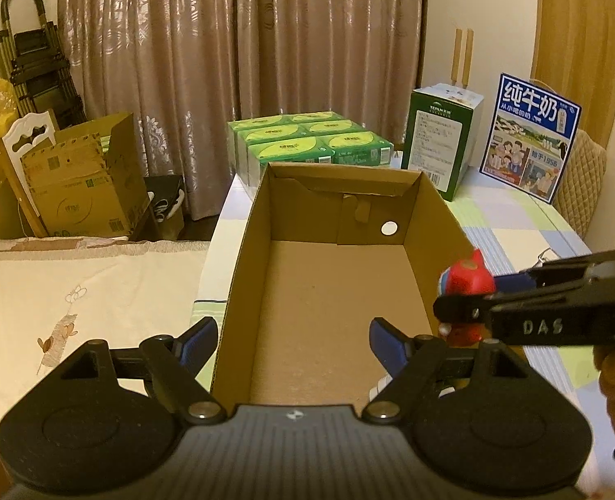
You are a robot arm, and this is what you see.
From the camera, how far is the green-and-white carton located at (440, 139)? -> roughly 20.6 in
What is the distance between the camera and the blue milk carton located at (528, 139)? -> roughly 22.7 in
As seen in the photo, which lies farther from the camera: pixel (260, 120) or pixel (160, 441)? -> pixel (260, 120)
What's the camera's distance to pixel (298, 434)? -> roughly 2.1 in
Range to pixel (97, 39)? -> roughly 40.3 in
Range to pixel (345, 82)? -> roughly 51.4 in
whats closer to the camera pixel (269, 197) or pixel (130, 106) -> pixel (269, 197)
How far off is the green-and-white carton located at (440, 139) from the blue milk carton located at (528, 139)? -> roughly 11.9 in
